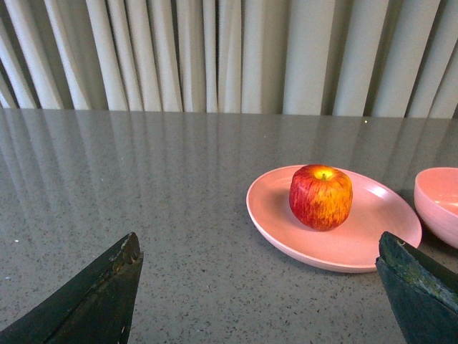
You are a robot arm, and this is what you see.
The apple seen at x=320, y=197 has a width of 67mm.
